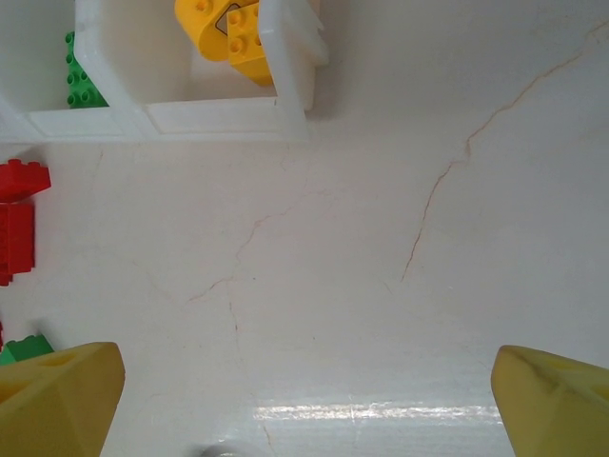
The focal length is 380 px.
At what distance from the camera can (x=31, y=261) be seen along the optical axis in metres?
0.351

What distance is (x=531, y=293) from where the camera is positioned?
0.642 ft

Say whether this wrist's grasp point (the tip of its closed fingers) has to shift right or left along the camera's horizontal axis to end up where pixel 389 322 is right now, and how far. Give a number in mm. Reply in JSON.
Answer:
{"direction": "right", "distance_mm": 51}

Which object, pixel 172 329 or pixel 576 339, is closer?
pixel 576 339

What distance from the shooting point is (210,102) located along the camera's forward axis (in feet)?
0.716

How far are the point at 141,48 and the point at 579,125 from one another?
25.2 cm

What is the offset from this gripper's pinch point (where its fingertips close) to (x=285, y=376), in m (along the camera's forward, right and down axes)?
(0.158, -0.013, 0.066)

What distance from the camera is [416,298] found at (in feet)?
0.717

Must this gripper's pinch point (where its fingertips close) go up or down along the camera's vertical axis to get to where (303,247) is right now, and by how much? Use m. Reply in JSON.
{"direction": "up", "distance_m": 0.022}

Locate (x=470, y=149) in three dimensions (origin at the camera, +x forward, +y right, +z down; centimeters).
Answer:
(20.6, 9.3, -4.4)

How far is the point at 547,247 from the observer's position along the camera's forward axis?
19.3 centimetres

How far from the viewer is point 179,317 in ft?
0.941

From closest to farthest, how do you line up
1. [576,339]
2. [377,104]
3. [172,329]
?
1. [576,339]
2. [377,104]
3. [172,329]

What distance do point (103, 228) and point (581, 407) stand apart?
0.335 metres

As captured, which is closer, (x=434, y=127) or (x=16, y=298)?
(x=434, y=127)

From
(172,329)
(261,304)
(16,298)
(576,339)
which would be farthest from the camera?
(16,298)

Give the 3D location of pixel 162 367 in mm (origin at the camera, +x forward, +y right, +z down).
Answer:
(295, -111, 110)

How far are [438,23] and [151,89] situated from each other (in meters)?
0.180

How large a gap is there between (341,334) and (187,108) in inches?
6.64

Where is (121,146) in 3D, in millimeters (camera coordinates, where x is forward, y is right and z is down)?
(307, -150, -68)

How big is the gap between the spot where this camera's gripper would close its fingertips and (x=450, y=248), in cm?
14.5

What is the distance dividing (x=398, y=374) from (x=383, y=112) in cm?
15.7

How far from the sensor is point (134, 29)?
22.6 cm

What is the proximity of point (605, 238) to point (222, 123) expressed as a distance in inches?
8.41

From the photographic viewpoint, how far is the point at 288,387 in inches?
9.90

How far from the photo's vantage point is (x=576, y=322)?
0.189 m

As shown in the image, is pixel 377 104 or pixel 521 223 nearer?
pixel 521 223
